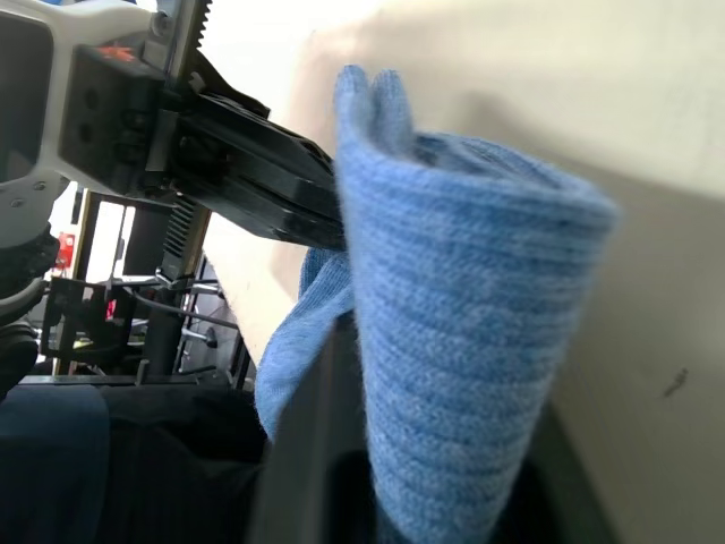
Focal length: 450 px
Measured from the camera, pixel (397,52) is 0.151 m away.
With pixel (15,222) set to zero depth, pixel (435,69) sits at -0.047 m.
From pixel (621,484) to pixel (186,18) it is 0.140 m.
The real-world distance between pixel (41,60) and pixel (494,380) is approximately 0.129 m.
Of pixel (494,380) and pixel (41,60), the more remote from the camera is pixel (41,60).
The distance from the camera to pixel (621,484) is 0.074 m.
